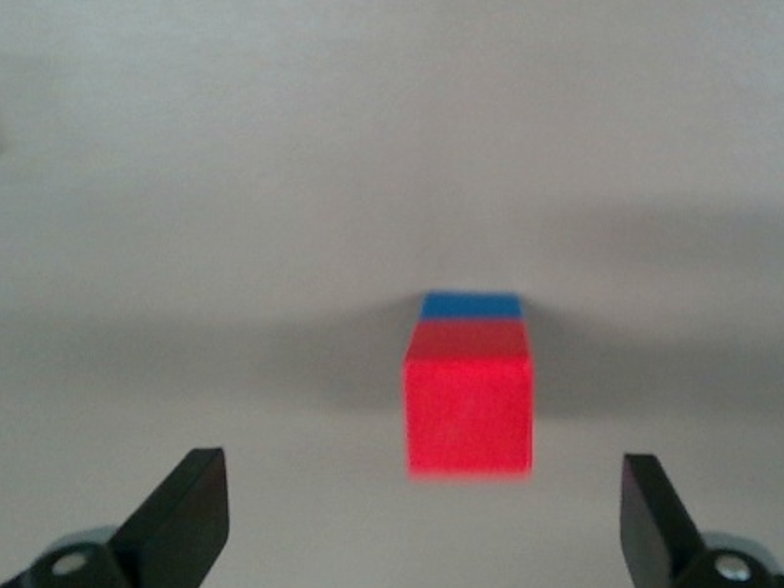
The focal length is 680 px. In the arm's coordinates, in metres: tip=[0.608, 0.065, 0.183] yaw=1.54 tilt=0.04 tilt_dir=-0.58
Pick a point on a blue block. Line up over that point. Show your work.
Blue block: at (442, 305)
Spot straight below the gripper: (455, 303)
Error right in the image: about -0.007 m
Error up in the image: about -0.003 m
Image right, in the arm's axes = (cos(yaw), sin(yaw)) = (cos(1.54), sin(1.54)) = (0.031, 1.000)
Image up, in the arm's axes = (-sin(yaw), cos(yaw)) = (-1.000, 0.031)
Move = error right * image right + error up * image up = -0.007 * (0.031, 1.000) + (-0.003) * (-1.000, 0.031) = (0.003, -0.007) m
Goal = tip + move = (0.608, 0.065) + (0.003, -0.007) = (0.611, 0.058) m
Distance to move = sqrt(0.003^2 + (-0.007)^2) = 0.008 m
Lined up to begin with (within 0.02 m)? 0.008 < 0.02, so yes
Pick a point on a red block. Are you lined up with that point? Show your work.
Red block: at (468, 369)
Spot straight below the gripper: (455, 303)
Error right in the image: about 0.007 m
Error up in the image: about -0.008 m
Image right, in the arm's axes = (cos(yaw), sin(yaw)) = (cos(1.54), sin(1.54)) = (0.031, 1.000)
Image up, in the arm's axes = (-sin(yaw), cos(yaw)) = (-1.000, 0.031)
Move = error right * image right + error up * image up = 0.007 * (0.031, 1.000) + (-0.008) * (-1.000, 0.031) = (0.008, 0.007) m
Goal = tip + move = (0.608, 0.065) + (0.008, 0.007) = (0.616, 0.072) m
Distance to move = sqrt(0.008^2 + 0.007^2) = 0.011 m
Lined up (within 0.02 m)? 0.011 < 0.02, so yes
